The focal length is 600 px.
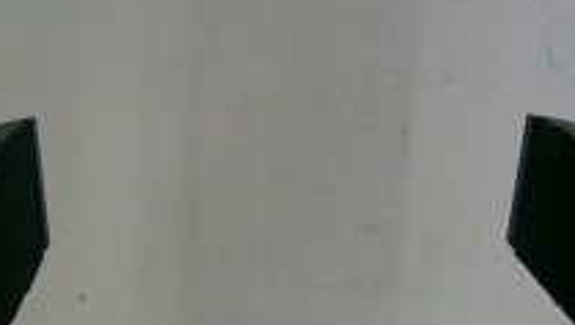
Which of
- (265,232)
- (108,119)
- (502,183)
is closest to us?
(108,119)

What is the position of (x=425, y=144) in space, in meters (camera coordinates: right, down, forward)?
(0.057, -0.008, 0.261)

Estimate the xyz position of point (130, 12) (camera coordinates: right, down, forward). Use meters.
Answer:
(-0.059, -0.056, 0.216)

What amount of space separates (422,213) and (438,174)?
18mm

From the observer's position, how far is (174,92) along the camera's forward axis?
22.8cm

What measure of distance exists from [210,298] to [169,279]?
0.066ft

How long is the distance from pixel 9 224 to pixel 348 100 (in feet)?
0.581

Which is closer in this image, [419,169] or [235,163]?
[235,163]

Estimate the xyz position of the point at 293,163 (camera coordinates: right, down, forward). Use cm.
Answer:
(0.2, 0.0, 24.8)

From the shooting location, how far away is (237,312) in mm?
262

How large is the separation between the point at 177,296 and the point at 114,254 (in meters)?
0.032

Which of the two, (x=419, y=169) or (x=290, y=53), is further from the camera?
(x=419, y=169)

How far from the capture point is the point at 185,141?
235 mm

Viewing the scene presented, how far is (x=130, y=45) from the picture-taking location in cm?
21.9

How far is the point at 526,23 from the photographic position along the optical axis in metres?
0.257

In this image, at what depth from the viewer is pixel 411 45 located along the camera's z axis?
0.810ft

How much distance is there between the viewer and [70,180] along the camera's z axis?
0.747ft

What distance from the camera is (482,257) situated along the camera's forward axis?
28.4 cm

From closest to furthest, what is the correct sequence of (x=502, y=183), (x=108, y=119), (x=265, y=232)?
1. (x=108, y=119)
2. (x=265, y=232)
3. (x=502, y=183)

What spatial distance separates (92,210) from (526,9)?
196mm

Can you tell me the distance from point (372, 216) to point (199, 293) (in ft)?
0.264

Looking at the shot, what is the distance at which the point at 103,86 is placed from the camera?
0.724 feet

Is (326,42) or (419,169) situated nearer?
(326,42)
